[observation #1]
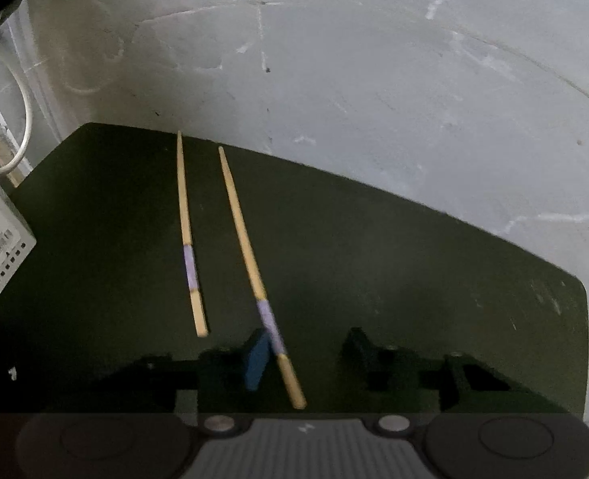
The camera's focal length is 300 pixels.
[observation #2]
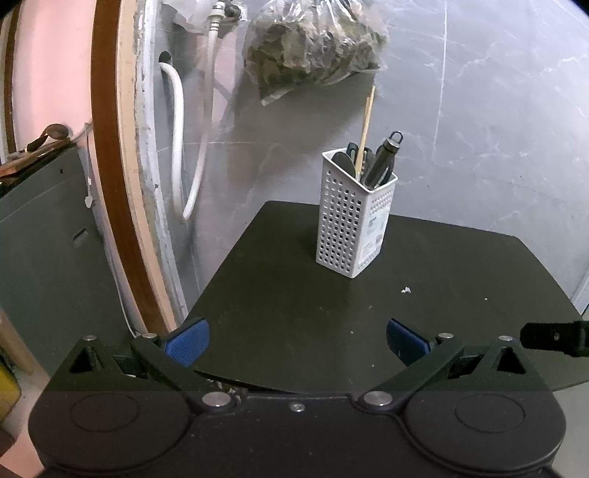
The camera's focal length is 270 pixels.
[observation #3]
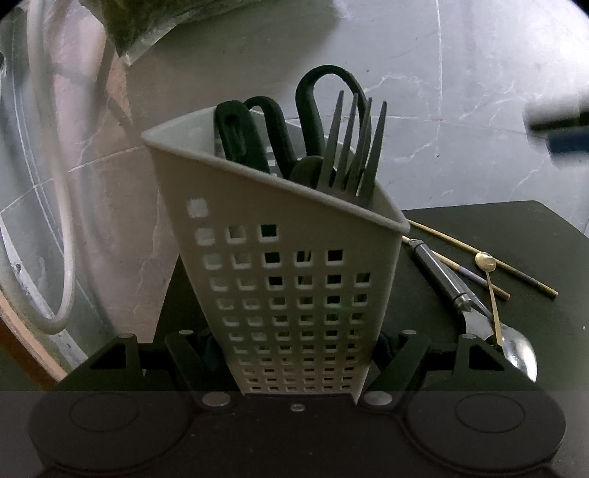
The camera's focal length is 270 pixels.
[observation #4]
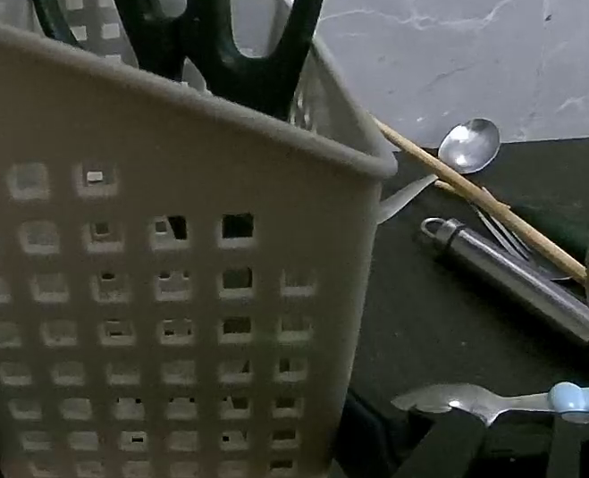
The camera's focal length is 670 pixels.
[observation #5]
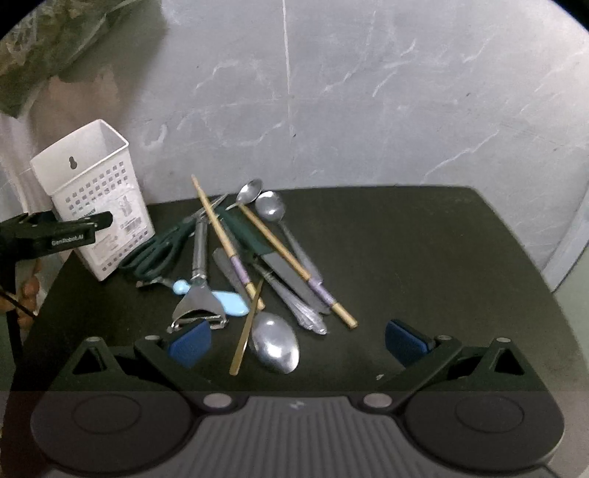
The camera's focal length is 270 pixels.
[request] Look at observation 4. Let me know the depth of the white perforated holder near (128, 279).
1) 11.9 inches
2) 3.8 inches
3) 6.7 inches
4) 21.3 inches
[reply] 2
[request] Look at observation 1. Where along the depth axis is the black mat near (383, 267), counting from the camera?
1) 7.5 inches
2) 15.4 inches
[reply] 1
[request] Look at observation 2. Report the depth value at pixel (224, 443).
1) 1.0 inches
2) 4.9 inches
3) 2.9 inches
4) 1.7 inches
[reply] 4
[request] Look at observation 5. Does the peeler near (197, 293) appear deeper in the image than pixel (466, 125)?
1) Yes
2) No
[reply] 2
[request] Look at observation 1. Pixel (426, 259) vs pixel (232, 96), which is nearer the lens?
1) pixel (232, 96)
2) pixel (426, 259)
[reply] 2
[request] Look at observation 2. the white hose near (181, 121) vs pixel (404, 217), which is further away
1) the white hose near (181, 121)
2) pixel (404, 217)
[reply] 2
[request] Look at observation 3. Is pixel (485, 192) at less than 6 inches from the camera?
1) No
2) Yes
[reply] 1
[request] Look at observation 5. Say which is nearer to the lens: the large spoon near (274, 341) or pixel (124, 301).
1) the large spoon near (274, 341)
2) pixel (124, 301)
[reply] 1
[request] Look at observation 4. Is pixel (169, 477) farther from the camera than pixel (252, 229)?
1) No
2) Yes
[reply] 2
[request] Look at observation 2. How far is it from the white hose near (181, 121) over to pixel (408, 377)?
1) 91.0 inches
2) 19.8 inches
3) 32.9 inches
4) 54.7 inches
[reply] 2
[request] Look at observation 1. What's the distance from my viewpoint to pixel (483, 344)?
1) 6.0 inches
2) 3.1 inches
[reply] 1
